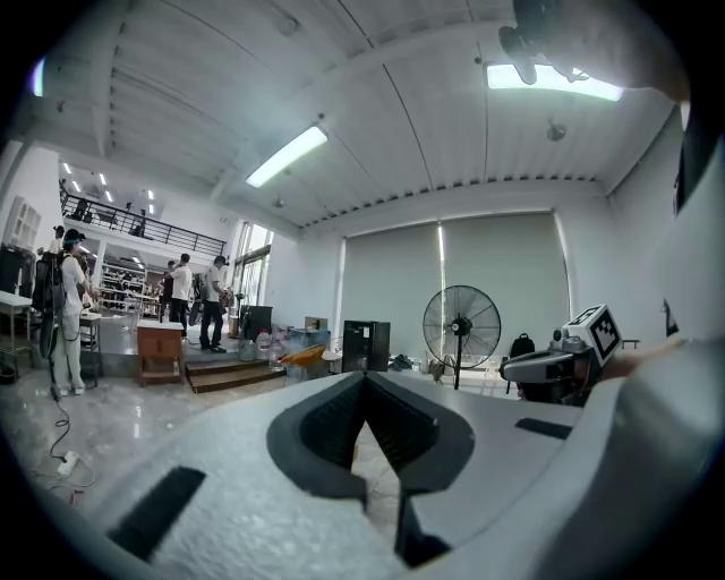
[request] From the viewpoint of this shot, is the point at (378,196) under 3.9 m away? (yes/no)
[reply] yes
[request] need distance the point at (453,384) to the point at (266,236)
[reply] Around 6.27 m.
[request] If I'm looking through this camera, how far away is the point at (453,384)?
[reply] The depth is 1.71 m.
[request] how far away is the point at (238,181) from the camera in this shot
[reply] The depth is 1.98 m.
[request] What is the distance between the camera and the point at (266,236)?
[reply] 5.24 m, roughly.
